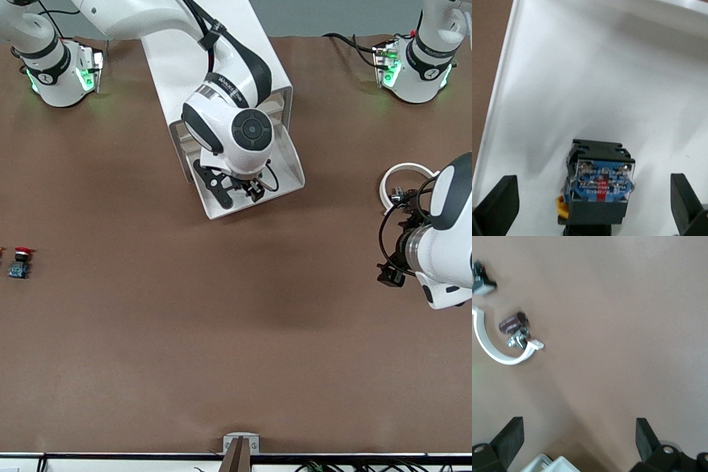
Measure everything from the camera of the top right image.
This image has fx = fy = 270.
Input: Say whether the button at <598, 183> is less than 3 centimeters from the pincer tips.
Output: yes
